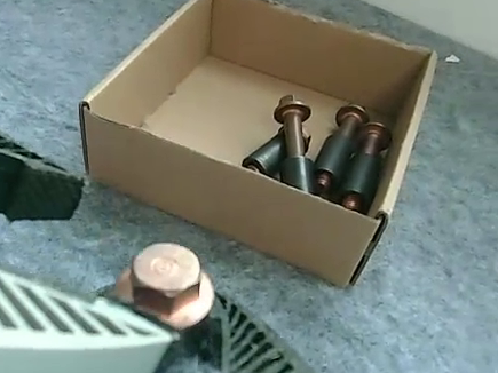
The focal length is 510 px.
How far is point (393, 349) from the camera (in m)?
0.23
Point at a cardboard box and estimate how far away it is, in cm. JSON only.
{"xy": [171, 122], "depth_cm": 32.3}
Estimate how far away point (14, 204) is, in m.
0.12
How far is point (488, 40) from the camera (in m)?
0.41
